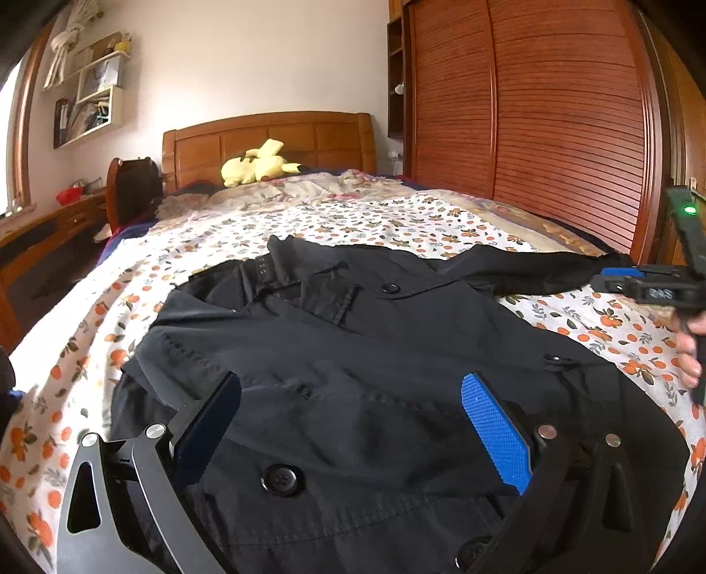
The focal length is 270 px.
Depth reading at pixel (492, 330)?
Looks like 282 mm.

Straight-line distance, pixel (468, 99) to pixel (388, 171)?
The distance is about 1081 mm.

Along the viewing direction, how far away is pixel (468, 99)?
I'd say 972 mm.

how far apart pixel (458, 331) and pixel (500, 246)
Around 399 mm, point to point.

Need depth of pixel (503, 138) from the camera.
Roughly 871 mm from the viewpoint.

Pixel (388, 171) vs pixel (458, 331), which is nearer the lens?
Going with pixel (458, 331).

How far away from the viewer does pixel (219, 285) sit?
Around 392 mm.

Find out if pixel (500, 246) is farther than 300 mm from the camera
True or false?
True.

